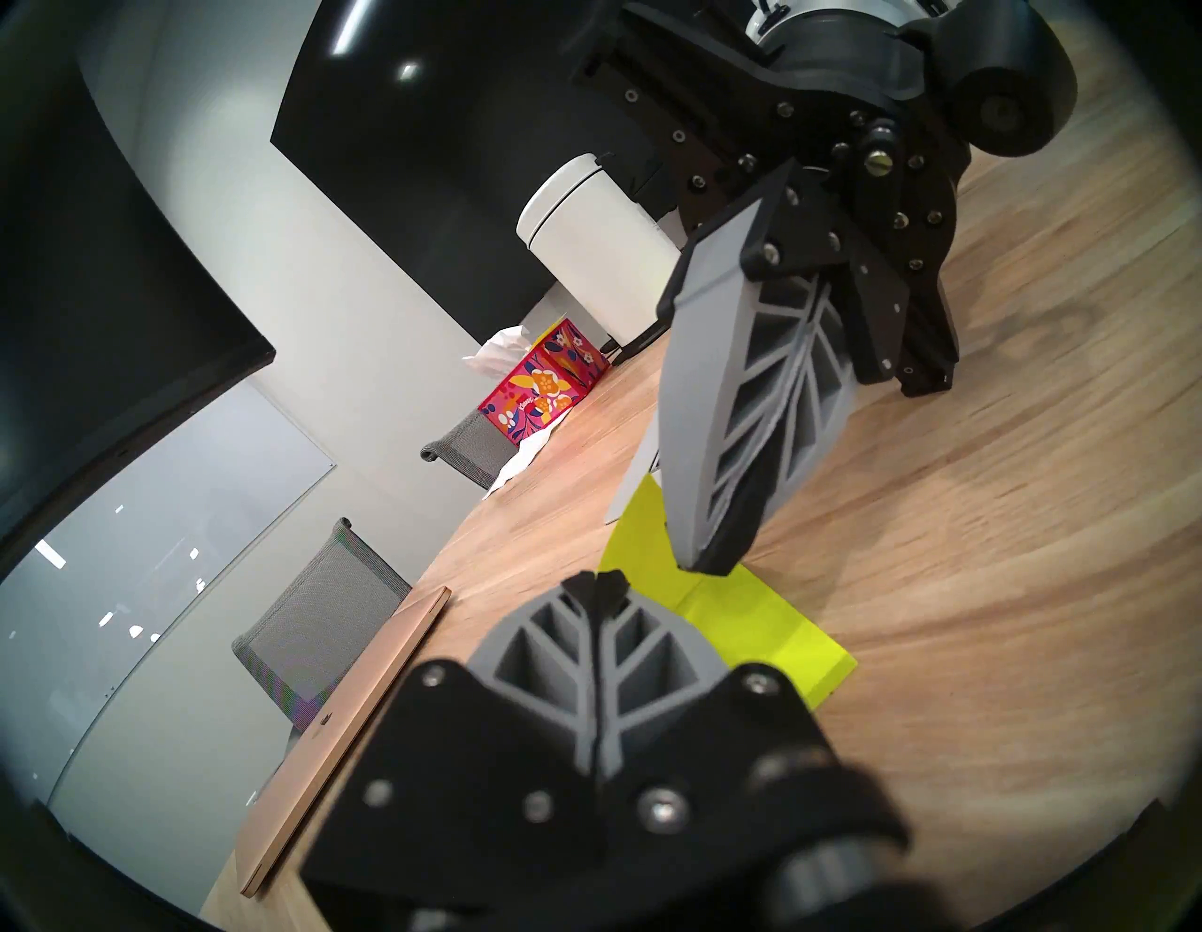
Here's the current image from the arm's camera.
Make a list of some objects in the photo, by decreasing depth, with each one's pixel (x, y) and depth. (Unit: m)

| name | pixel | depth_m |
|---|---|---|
| gray mesh chair | [304, 645] | 1.007 |
| large black screen | [432, 127] | 0.983 |
| gray mesh chair | [476, 447] | 0.950 |
| colorful tissue box | [561, 367] | 0.767 |
| white cylindrical container | [605, 249] | 0.635 |
| rose gold laptop | [271, 822] | 0.285 |
| yellow sticky note | [744, 620] | 0.132 |

